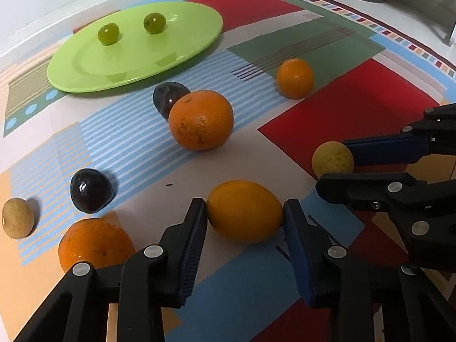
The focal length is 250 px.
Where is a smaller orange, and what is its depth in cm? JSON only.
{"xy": [294, 78], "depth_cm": 18.3}
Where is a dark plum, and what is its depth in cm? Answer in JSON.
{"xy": [167, 98], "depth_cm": 16.5}
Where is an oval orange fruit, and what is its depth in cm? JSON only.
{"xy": [245, 210], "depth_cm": 10.5}
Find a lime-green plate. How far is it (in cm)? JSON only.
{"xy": [94, 70], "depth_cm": 22.4}
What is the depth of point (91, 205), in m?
0.121
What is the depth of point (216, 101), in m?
0.148
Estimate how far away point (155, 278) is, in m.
0.067
